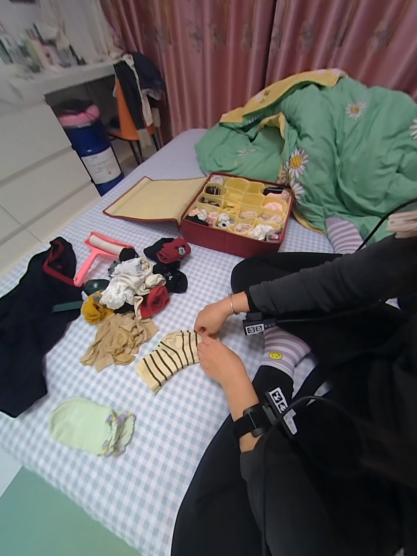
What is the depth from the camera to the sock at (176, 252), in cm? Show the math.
Edges: (158, 259), (189, 245)
Actual size parallel to the image plane ≈ 11.1 cm
Size in the image = √((189 - 158)² + (259 - 245)²) = 34 px
Focal length ≈ 180 px
Distance from the camera = focal length × actual size / size in the image = 180 × 11.1 / 34 = 58.8 cm
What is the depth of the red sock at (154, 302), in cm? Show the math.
Edges: (140, 313), (167, 291)
Actual size parallel to the image plane ≈ 9.6 cm
Size in the image = √((167 - 140)² + (313 - 291)²) = 35 px
Distance from the camera = focal length × actual size / size in the image = 180 × 9.6 / 35 = 49.4 cm
